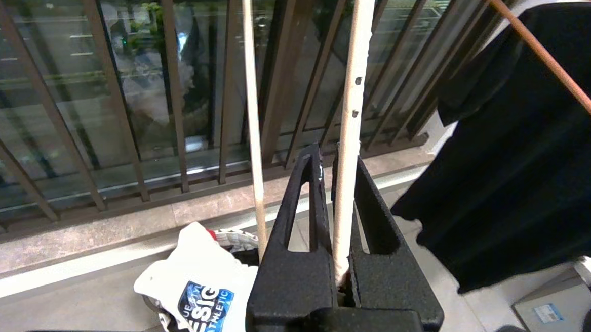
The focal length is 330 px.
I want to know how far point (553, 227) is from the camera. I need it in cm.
I'd estimate 64.6cm.
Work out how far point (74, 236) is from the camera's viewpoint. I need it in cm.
Roughly 102.8cm.
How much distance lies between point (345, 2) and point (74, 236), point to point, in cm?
Roughly 104.1cm.
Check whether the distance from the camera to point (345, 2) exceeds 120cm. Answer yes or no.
no
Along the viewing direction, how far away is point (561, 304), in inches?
Depth: 54.0in.
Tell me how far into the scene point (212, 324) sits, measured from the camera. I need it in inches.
That's 33.7in.
